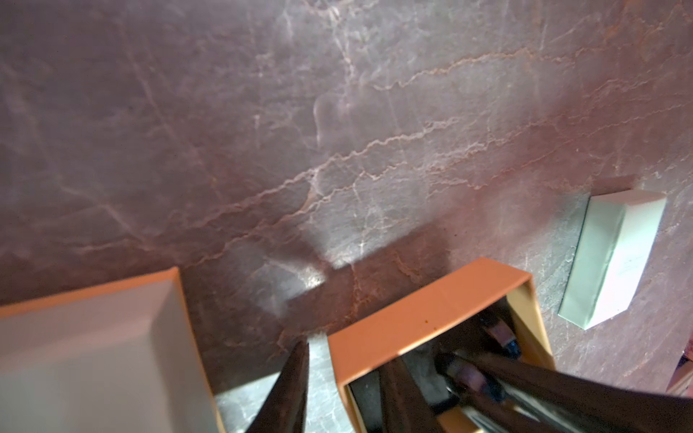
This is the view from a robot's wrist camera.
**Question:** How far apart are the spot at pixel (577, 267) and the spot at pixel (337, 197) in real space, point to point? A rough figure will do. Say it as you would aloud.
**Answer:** seven inches

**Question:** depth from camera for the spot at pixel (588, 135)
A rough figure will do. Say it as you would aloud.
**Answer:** five inches

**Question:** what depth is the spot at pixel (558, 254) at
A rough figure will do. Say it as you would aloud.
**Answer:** six inches

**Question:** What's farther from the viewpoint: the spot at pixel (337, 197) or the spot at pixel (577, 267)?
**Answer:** the spot at pixel (577, 267)

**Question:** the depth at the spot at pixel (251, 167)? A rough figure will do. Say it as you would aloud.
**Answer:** three inches

